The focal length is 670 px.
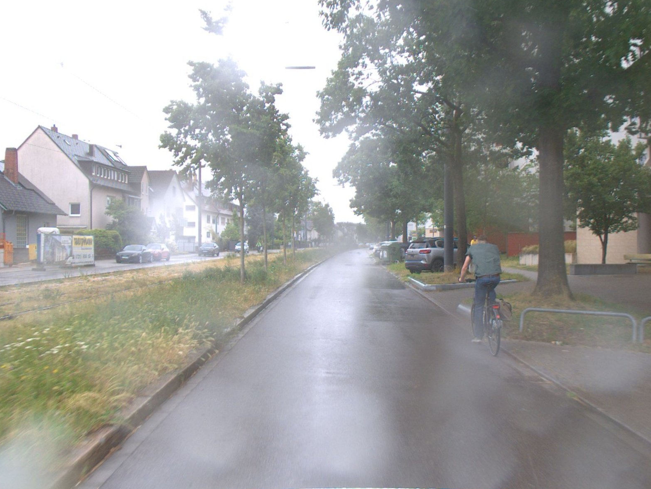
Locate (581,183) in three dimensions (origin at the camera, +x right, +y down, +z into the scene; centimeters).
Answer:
(1030, -233, 2671)

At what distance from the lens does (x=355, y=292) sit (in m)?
19.7

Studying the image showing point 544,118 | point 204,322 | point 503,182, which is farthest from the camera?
point 503,182

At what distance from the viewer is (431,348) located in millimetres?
10205

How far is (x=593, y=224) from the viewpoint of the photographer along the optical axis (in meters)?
29.0

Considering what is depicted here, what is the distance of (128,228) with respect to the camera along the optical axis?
215 feet

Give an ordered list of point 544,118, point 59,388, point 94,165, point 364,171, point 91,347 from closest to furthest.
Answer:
point 59,388 < point 91,347 < point 544,118 < point 364,171 < point 94,165

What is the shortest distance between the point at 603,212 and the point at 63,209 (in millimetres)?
51900

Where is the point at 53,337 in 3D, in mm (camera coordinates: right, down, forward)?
(-2815, 921, 6972)

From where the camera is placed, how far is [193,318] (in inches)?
391

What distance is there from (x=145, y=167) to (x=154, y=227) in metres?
6.77

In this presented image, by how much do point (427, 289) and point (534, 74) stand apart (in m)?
10.3

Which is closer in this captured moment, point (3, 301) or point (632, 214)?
point (3, 301)

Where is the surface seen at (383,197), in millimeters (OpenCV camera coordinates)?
(4243, -3251, 48876)

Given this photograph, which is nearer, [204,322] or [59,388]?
[59,388]

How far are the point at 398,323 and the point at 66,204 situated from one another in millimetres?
58362

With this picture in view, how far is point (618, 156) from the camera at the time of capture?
27771 millimetres

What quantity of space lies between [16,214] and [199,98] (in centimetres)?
3866

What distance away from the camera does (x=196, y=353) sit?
8461 mm

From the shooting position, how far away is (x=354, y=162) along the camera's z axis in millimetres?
45548

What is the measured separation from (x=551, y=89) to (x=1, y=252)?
35.5 m

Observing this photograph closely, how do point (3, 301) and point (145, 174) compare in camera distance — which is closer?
point (3, 301)

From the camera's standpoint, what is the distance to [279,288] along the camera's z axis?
1968cm
